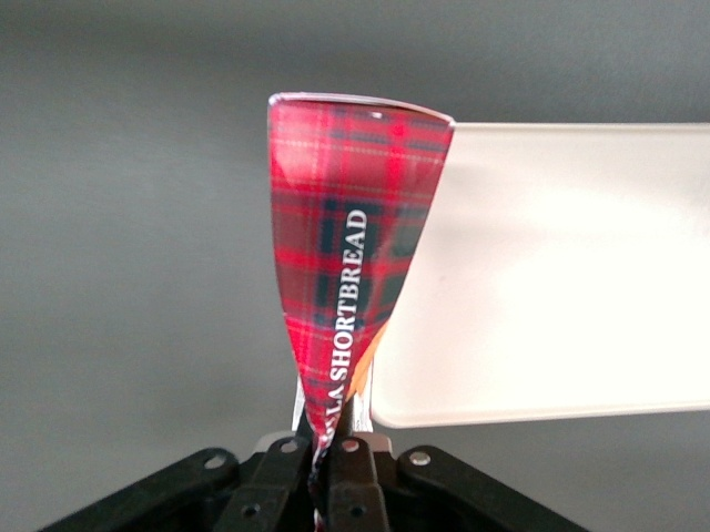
Query: Can you tell how far the surface at <75, 187> is from the camera? Tell me briefly.
Result: About 33.0 centimeters from the camera.
Query: From where this photo was taken, how far away is the surface at <666, 441>? Tell me briefly.
Result: Depth: 42.9 centimeters.
Query: Tell me if the surface at <437, 30> is nearer to the camera than 10 centimeters. Yes or no?
Result: No.
Query: Report the point-to-point distance between the surface at <119, 204> and the surface at <666, 441>. Tell me briefly.
Result: About 55.2 centimeters, straight-line.
Query: How far back from the lens is the surface at <90, 474>? Tell me briefly.
Result: The camera is 38.2 centimeters from the surface at <90, 474>.
Query: Estimate depth: the surface at <135, 233>. Tell me briefly.
Result: I'd estimate 34.1 centimeters.
Query: Check: the surface at <458, 328> nearer than 20 centimeters to camera? Yes or no?
Result: No.
